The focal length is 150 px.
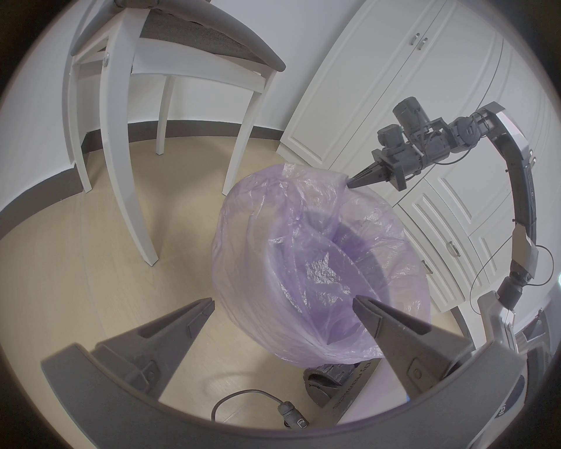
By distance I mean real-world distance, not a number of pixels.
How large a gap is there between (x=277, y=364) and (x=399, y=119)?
0.55 m

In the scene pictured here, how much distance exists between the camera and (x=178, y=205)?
410mm

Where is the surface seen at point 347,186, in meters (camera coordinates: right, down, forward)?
(0.123, -0.074, 0.265)

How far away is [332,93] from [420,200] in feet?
2.35

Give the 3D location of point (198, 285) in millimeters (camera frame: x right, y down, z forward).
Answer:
(-189, 136, 309)

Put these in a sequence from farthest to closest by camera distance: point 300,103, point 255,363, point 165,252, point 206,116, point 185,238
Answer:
point 300,103, point 206,116, point 185,238, point 165,252, point 255,363

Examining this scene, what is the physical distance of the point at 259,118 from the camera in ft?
3.00

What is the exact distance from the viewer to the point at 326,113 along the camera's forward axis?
70.4cm

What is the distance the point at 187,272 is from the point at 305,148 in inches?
34.65

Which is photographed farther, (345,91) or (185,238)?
(345,91)

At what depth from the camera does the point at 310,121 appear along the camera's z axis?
777mm

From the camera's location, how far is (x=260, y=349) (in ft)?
0.91

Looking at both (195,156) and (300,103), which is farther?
(300,103)

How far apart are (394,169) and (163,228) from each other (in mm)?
520

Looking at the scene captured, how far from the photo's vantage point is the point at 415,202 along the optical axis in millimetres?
583

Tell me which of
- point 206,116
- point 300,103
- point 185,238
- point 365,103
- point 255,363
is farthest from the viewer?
point 300,103

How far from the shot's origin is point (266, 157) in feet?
2.91

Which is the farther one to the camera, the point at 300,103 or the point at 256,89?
the point at 300,103

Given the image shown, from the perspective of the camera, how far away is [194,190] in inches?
18.64

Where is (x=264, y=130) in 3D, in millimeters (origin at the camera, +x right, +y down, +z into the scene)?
(-124, -720, 1029)

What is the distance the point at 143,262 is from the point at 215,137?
2.647 feet

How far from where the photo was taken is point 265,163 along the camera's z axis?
824mm

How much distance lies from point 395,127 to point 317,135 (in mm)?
705
